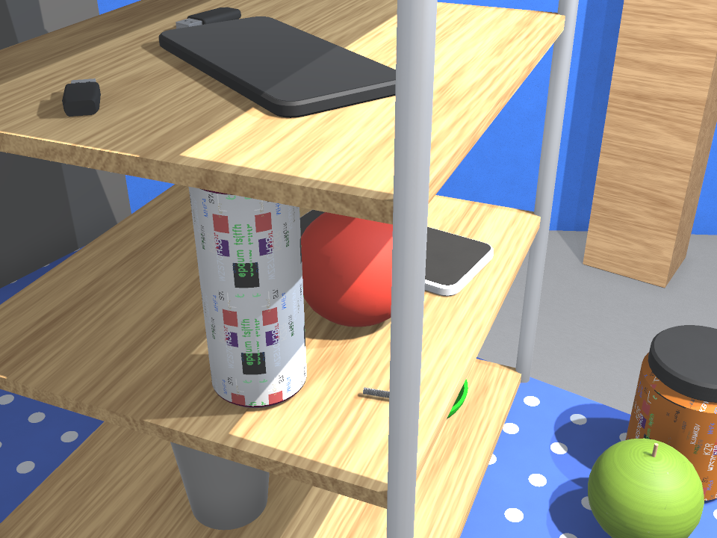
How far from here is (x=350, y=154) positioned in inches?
13.85

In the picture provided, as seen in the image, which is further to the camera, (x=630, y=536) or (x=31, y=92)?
(x=630, y=536)

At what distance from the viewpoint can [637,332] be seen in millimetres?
2370

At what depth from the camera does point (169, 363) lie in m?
0.478

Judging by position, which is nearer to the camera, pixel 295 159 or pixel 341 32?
pixel 295 159

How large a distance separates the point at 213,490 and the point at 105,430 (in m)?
0.157

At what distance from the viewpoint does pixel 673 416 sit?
0.568m

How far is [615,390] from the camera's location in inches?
84.36

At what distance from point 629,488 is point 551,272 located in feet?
7.151

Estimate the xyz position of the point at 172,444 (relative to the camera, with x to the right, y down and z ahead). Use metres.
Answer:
(-0.121, 0.115, 0.537)

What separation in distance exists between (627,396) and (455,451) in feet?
5.323

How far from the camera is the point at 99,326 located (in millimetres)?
511

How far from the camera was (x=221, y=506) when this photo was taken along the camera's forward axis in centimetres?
55.3

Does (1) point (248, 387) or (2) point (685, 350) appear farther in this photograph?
(2) point (685, 350)

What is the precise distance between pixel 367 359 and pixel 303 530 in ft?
0.525

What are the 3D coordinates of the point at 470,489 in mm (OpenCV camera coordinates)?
(82, 161, 600)

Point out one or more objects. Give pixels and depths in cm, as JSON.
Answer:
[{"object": "phone", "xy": [281, 66], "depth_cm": 43.4}]

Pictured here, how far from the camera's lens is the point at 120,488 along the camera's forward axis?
1.976 feet
